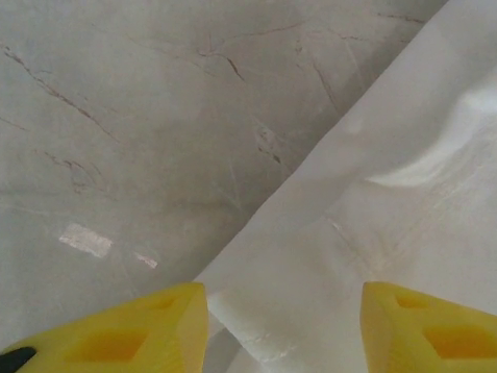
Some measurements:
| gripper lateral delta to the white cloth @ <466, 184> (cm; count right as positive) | 5.0 |
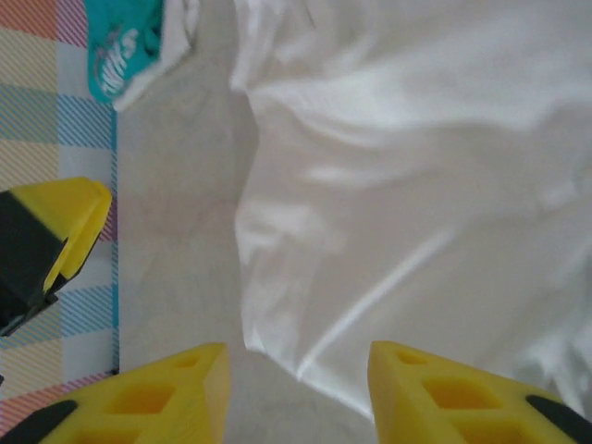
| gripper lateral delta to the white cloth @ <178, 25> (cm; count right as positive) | -12.3 |
